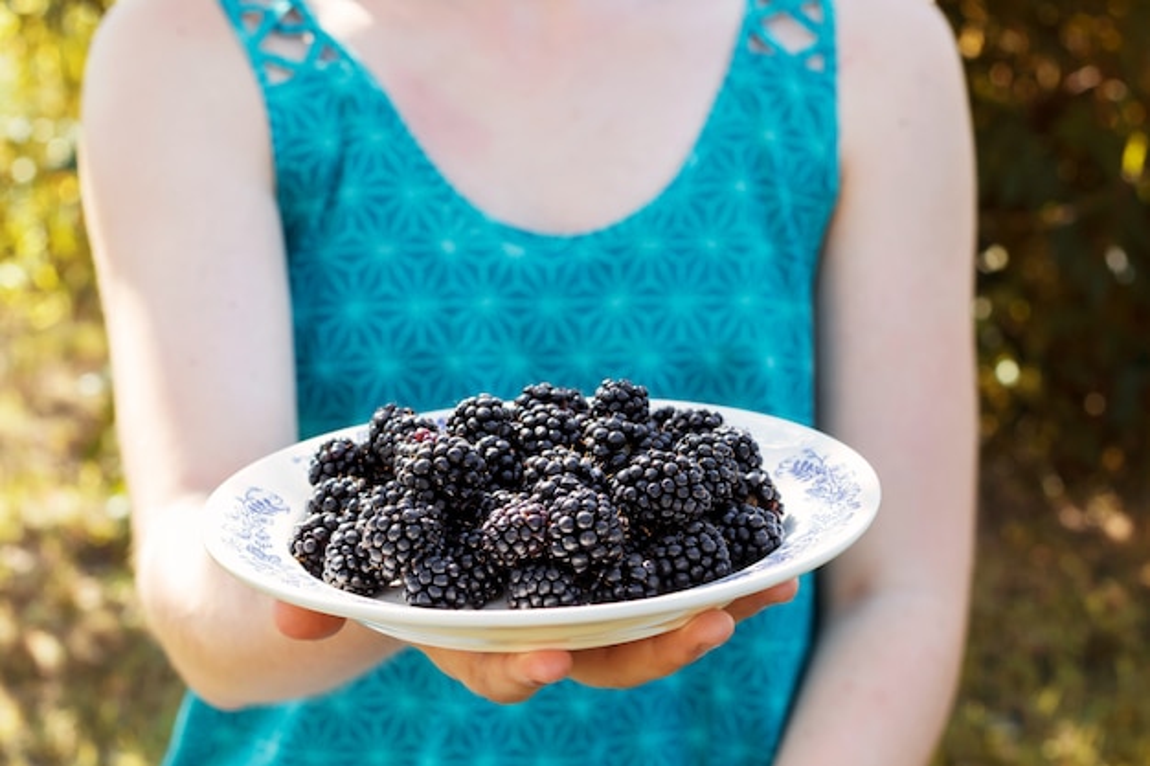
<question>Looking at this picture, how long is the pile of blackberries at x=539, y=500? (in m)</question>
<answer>0.147 metres</answer>
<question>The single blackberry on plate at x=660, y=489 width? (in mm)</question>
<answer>23 millimetres</answer>
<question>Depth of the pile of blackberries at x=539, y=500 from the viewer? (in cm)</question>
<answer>67.4 centimetres</answer>
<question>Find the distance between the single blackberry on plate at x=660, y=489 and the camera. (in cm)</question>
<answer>68.0 centimetres</answer>
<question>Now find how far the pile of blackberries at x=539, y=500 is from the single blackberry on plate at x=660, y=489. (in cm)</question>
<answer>3.8 centimetres</answer>
